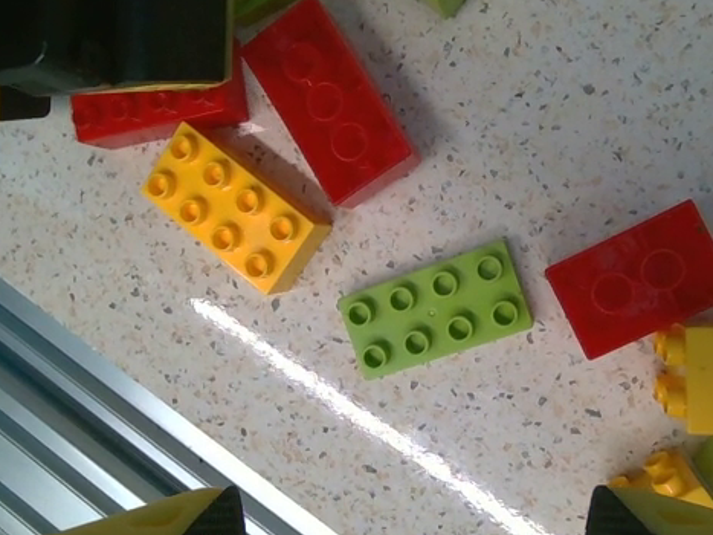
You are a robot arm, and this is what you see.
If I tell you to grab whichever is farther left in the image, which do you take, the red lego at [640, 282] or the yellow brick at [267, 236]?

The yellow brick.

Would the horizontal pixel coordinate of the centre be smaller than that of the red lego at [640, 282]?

Yes.

